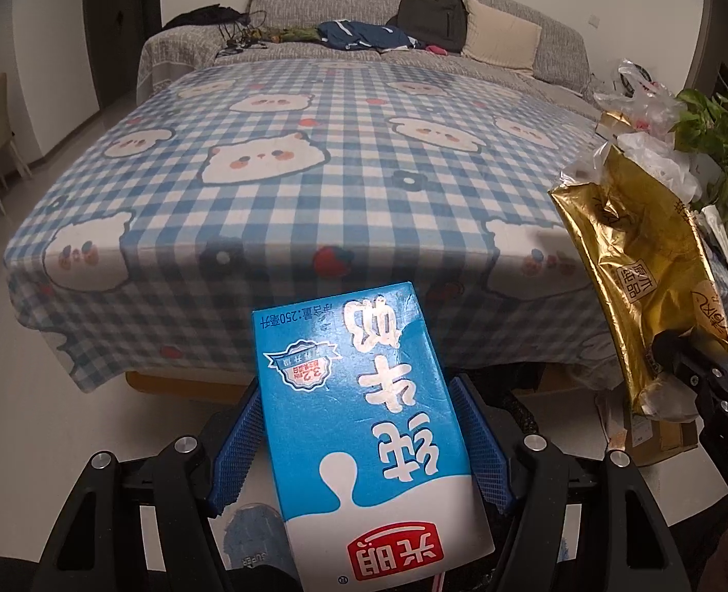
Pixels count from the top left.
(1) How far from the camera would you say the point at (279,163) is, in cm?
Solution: 23 centimeters
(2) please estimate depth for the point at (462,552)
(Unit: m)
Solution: 0.07 meters
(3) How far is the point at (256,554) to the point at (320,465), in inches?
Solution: 18 inches
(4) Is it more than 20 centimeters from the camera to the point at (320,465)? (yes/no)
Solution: no
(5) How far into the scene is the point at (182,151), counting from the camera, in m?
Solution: 0.24 meters
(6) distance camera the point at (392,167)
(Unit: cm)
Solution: 24 centimeters
